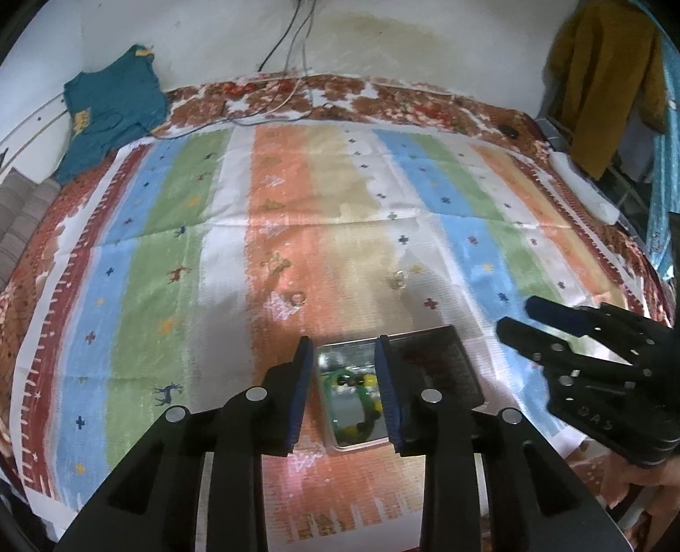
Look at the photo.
- How far does the camera sit from pixel <341, 201> in centimeters?
= 44.7
- Is it the case that pixel <402, 96> is closer to the camera than pixel <367, 182>? (Y/N)
= N.
- Distance, pixel <242, 107> to pixel <402, 96> in centimeters?
= 56.6
- whats closer to the camera pixel <376, 250> or pixel <242, 107>
= pixel <376, 250>
- What's the distance to pixel <351, 391> from the camera position in centimeters?
= 25.5
- please estimate depth for pixel <548, 155>
Report lengths in centimeters.
= 82.4
